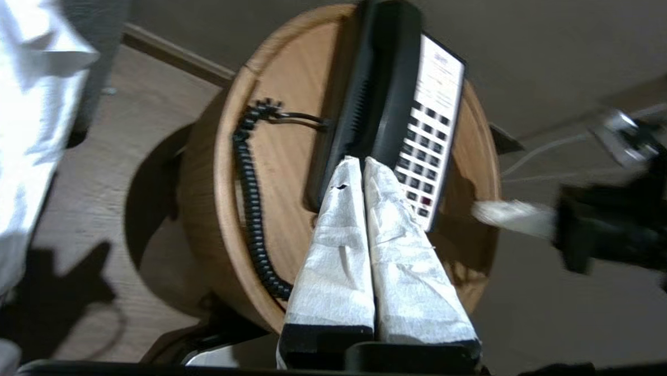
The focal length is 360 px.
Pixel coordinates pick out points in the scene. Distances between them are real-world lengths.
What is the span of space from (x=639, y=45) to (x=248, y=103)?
0.568 meters

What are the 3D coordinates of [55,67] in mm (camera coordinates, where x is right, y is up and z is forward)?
(-184, 80, 235)

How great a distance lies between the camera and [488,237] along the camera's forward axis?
1.685 ft

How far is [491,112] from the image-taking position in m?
0.789

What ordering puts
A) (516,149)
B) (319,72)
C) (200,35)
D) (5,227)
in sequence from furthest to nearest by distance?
(516,149), (200,35), (319,72), (5,227)

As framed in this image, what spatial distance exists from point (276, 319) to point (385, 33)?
0.280 m

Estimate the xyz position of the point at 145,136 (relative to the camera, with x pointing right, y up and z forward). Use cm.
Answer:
(-43.2, 11.8, 82.6)

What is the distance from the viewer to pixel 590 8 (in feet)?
1.577

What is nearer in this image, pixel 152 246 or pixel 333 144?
pixel 333 144

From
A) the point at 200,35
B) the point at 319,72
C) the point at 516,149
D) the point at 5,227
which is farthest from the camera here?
the point at 516,149

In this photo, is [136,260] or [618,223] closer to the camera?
[618,223]

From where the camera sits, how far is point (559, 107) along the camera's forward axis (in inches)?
28.17

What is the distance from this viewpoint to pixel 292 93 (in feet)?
1.178

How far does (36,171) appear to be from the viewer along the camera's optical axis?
0.286 metres

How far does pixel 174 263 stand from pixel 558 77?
0.871 metres

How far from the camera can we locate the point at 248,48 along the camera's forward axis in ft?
2.400

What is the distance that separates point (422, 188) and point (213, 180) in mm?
212

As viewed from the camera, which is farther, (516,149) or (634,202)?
(516,149)

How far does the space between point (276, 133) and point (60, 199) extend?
0.641 m

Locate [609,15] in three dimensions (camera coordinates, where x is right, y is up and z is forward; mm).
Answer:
(367, 230, 487)

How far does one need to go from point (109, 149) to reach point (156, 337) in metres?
0.433

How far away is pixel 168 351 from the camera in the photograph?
82.7 cm

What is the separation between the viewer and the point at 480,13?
0.523 m
